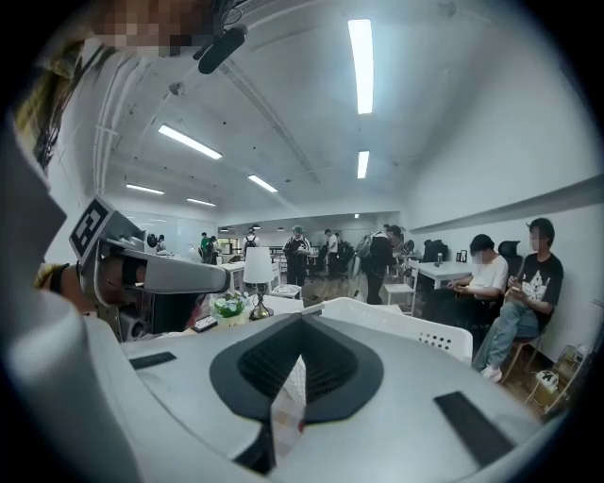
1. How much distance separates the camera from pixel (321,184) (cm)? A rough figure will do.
Depth: 461 cm.
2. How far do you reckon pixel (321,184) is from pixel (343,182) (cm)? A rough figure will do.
They're about 76 cm apart.
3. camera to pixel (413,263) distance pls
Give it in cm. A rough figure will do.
About 174 cm.
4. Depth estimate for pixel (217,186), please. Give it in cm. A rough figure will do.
Pixel (217,186) sits about 473 cm away.
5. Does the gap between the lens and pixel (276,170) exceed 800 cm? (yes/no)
No
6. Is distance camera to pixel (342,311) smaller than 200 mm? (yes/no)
No
